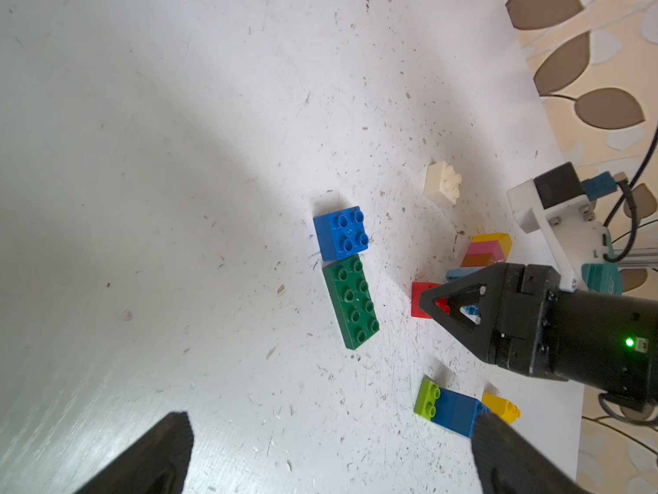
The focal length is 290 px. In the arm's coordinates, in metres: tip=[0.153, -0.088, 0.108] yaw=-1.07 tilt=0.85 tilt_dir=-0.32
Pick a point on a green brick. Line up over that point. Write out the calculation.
Green brick: pixel (347, 283)
Going straight down, the gripper lands at: (222, 363)
Gap right in the image ~ 0.088 m
Gap up in the image ~ 0.044 m
Image right, in the arm's axes = (cos(yaw), sin(yaw)) = (cos(-1.07), sin(-1.07)) = (0.480, -0.877)
Image up, in the arm's axes = (-sin(yaw), cos(yaw)) = (0.877, 0.480)
Move = gap right * image right + gap up * image up = 0.088 * (0.480, -0.877) + 0.044 * (0.877, 0.480) = (0.081, -0.056) m
Target = tip + move = (0.153, -0.088) + (0.081, -0.056) = (0.234, -0.144) m
Length of the move = sqrt(0.081**2 + (-0.056)**2) = 0.098 m
Lined up to begin with (within 0.02 m)? 0.098 >= 0.02, so no
